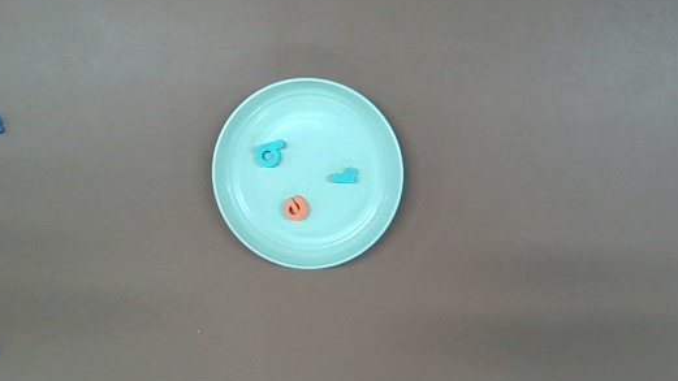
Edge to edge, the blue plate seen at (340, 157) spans 19.8 cm.
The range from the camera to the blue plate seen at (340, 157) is 53.7 cm.
